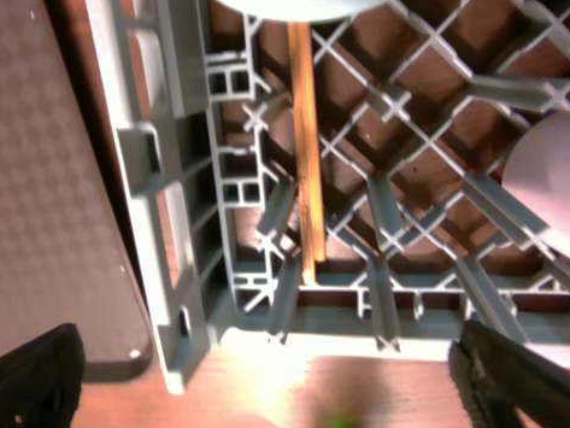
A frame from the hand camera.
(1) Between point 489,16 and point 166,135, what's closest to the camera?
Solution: Point 166,135.
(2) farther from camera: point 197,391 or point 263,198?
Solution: Point 197,391.
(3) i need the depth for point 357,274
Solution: Approx. 26.8 cm.
